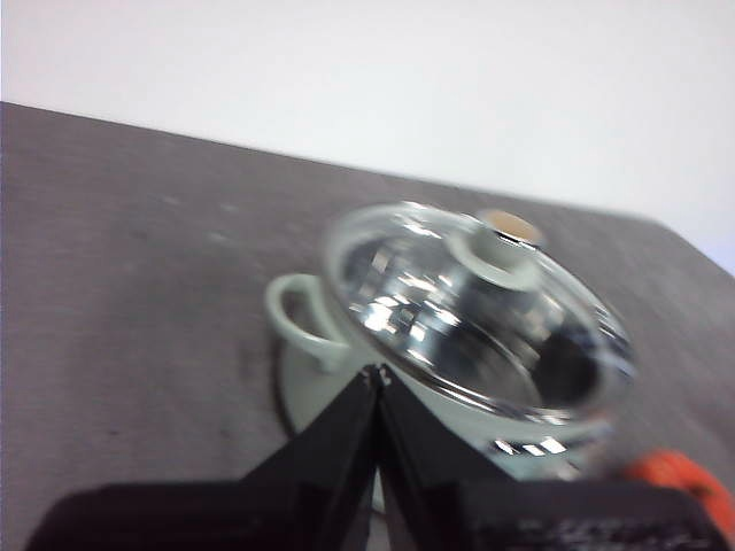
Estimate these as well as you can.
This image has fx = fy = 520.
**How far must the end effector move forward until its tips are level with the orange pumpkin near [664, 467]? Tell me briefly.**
The approach-axis offset between the TCP and the orange pumpkin near [664, 467] is 23.5 cm.

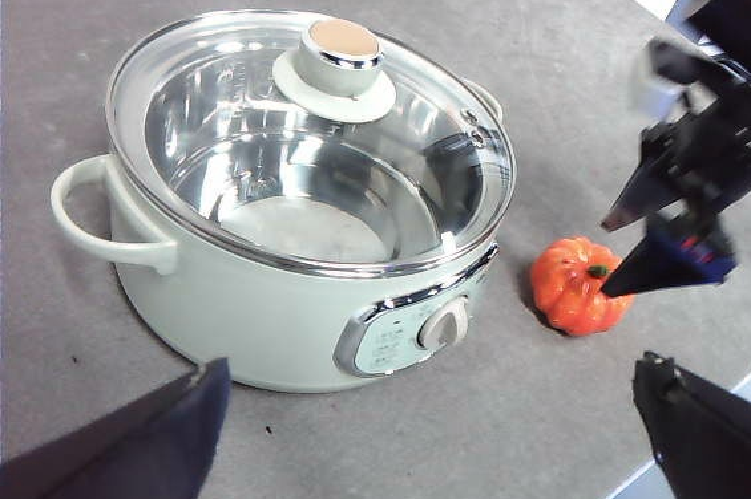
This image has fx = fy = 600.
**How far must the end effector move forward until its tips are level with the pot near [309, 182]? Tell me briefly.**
The approach-axis offset between the TCP and the pot near [309, 182] is 37.1 cm.

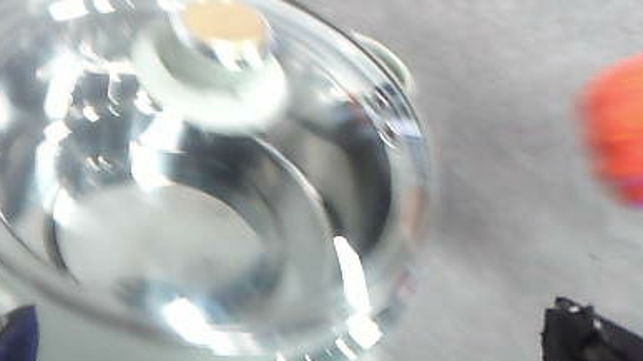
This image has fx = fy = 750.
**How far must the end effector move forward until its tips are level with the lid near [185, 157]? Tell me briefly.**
The approach-axis offset between the TCP and the lid near [185, 157] is 34.7 cm.

